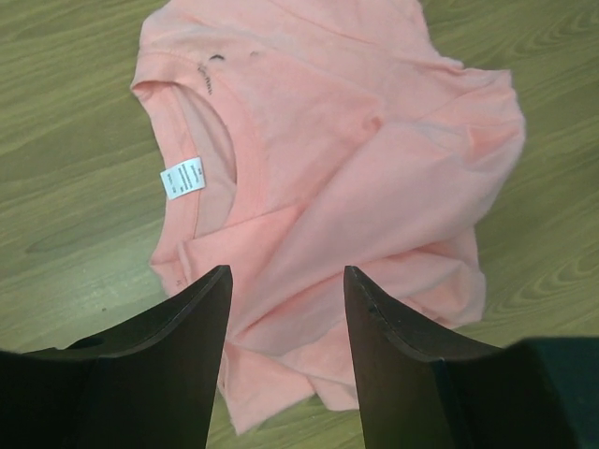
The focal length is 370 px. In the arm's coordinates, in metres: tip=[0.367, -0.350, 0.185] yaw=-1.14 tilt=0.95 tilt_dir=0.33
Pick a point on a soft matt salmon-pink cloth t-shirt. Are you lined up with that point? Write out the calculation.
Soft matt salmon-pink cloth t-shirt: at (290, 81)
Spot straight below the gripper: (273, 266)
Offset right in the picture ≈ 0.018 m
Offset up in the picture ≈ 0.158 m
Picture right, in the arm's axes = (cos(yaw), sin(yaw)) = (cos(-1.14), sin(-1.14)) = (0.418, -0.909)
Picture up, in the arm's axes = (-sin(yaw), cos(yaw)) = (0.909, 0.418)
Move = offset right × picture right + offset up × picture up = 0.018 × (0.418, -0.909) + 0.158 × (0.909, 0.418) = (0.151, 0.050) m
Target = tip + move = (0.367, -0.350) + (0.151, 0.050) = (0.518, -0.300) m
Distance to move = √(0.151² + 0.050²) = 0.159 m
Lined up (within 0.02 m)? 0.159 ≥ 0.02, so no
